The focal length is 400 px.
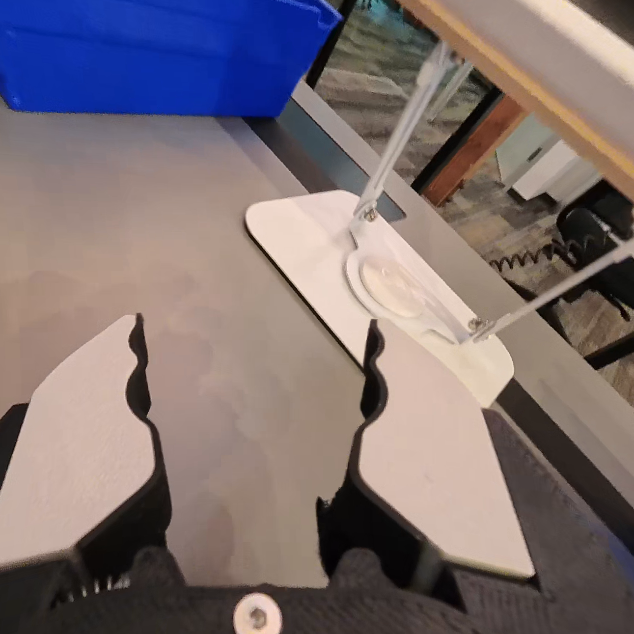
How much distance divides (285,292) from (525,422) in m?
0.21

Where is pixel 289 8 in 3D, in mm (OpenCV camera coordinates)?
(-27, -241, 332)

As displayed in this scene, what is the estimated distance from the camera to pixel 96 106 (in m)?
0.28

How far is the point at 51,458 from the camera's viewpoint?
0.216 ft

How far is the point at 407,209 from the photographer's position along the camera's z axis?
1.544 feet

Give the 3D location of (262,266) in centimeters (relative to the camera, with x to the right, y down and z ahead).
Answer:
(-4.2, -3.4, 28.2)

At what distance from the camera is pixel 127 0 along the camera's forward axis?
0.796 feet

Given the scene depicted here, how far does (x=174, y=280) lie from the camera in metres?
0.23

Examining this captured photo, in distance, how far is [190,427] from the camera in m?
0.18

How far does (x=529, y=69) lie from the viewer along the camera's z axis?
209mm

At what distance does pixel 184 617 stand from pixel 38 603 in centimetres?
2.1

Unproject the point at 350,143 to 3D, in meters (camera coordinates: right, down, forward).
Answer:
(0.033, -0.205, 0.506)

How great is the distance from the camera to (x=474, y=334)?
1.073 ft

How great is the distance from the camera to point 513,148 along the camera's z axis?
4.07 meters

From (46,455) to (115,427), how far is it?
1.3 centimetres
